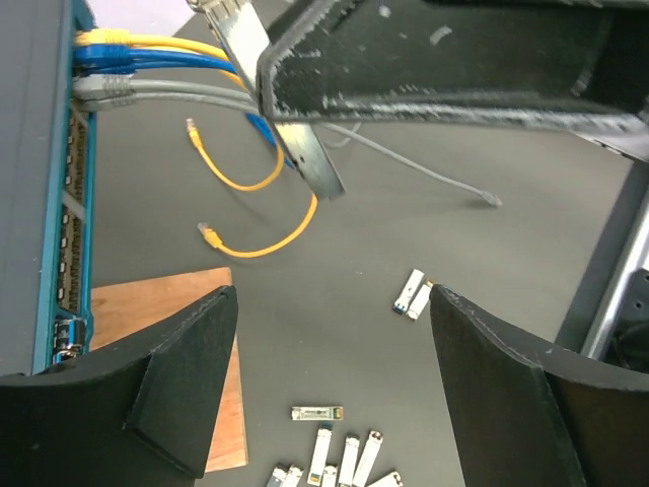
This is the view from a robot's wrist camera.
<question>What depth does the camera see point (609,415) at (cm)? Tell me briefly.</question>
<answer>5.1 cm from the camera.</answer>
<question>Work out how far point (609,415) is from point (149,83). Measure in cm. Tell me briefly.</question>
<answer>~28.7 cm</answer>
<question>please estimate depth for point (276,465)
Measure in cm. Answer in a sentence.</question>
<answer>It's about 42.0 cm away.</answer>
